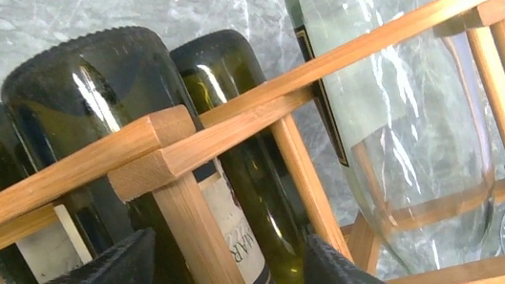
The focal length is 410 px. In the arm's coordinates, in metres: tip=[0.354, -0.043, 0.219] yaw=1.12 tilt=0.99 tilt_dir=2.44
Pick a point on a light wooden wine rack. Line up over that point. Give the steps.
Light wooden wine rack: pixel (146, 157)
Where the gripper would land: (148, 225)
Offset right in the picture ≈ -0.035 m
Offset up in the picture ≈ 0.023 m
Picture right, in the arm's axes = (cos(yaw), sin(yaw)) = (cos(1.12), sin(1.12)) = (0.436, 0.900)
Picture up, in the arm's axes = (-sin(yaw), cos(yaw)) = (-0.900, 0.436)
Move = offset right × picture right + offset up × picture up = -0.035 × (0.436, 0.900) + 0.023 × (-0.900, 0.436) = (-0.036, -0.021) m
Target = tip + move = (0.354, -0.043) + (-0.036, -0.021) = (0.318, -0.064) m
Length of the move = √((-0.036)² + (-0.021)²) = 0.042 m
Already lined up (within 0.02 m)? 0.042 ≥ 0.02, so no
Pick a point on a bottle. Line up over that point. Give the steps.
Bottle: pixel (104, 78)
Where the gripper would land: (148, 225)
Offset right in the picture ≈ -0.044 m
Offset up in the picture ≈ 0.058 m
Picture right, in the arm's axes = (cos(yaw), sin(yaw)) = (cos(1.12), sin(1.12)) = (0.436, 0.900)
Picture up, in the arm's axes = (-sin(yaw), cos(yaw)) = (-0.900, 0.436)
Move = offset right × picture right + offset up × picture up = -0.044 × (0.436, 0.900) + 0.058 × (-0.900, 0.436) = (-0.071, -0.014) m
Target = tip + move = (0.354, -0.043) + (-0.071, -0.014) = (0.283, -0.057) m
Length of the move = √((-0.071)² + (-0.014)²) = 0.072 m
Already lined up (within 0.02 m)? 0.072 ≥ 0.02, so no
